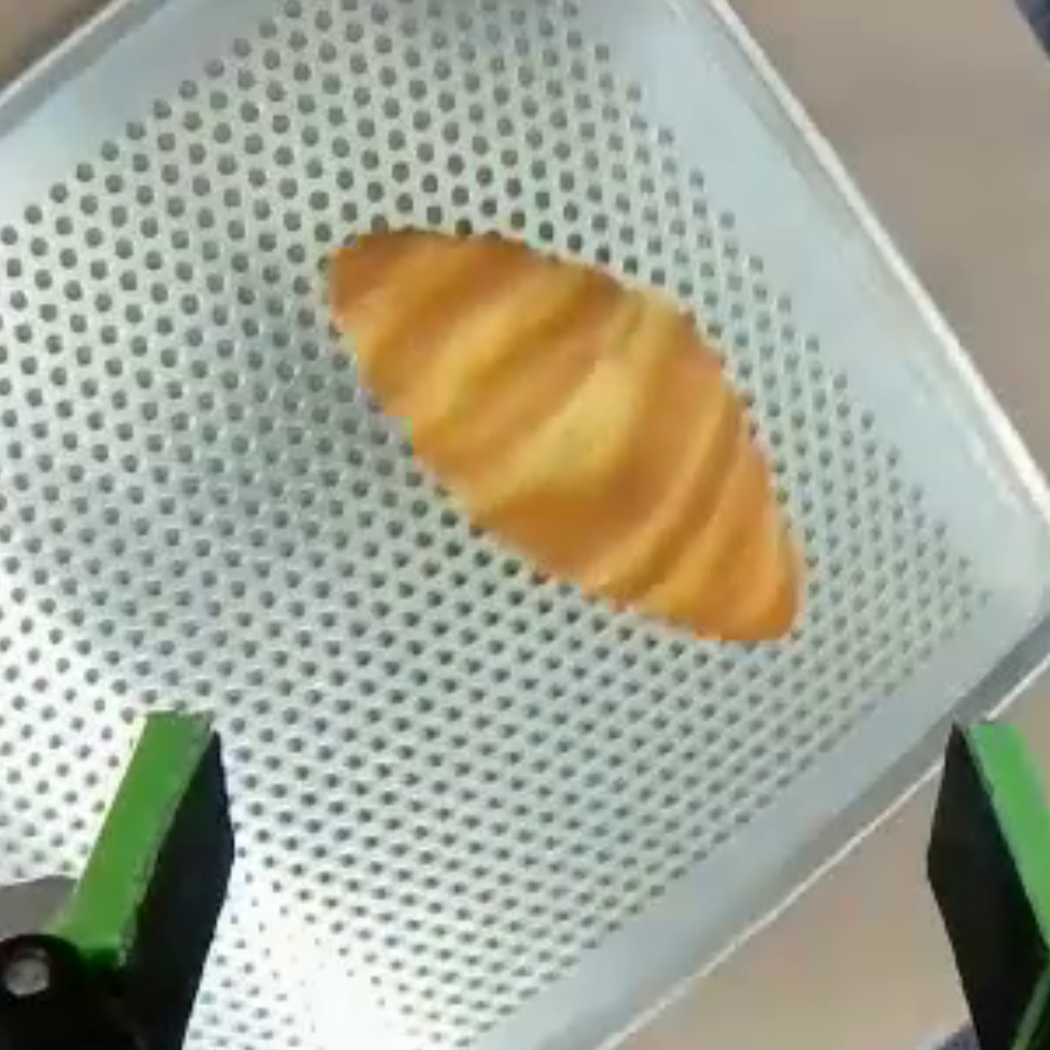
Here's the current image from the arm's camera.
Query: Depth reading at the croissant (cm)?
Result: Roughly 27.8 cm.
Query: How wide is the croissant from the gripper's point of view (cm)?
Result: Probably around 6.4 cm.
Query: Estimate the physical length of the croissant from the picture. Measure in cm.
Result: About 11.5 cm.
